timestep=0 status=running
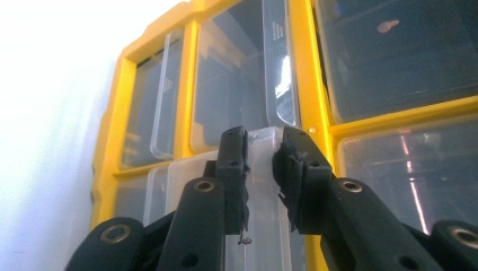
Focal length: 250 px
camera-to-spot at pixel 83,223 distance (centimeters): 21.3
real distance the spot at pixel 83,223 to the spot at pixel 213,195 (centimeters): 20.3
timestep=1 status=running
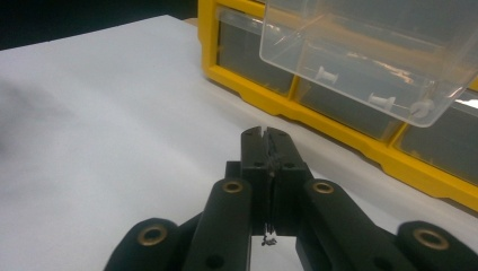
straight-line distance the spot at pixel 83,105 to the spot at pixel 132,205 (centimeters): 15.8
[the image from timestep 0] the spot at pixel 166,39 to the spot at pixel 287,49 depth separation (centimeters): 7.8
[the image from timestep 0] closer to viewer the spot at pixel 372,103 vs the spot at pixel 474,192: spot at pixel 474,192
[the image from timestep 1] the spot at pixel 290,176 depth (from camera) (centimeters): 7.9
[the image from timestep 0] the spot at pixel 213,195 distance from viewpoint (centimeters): 6.8
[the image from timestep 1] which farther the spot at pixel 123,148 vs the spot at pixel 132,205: spot at pixel 123,148
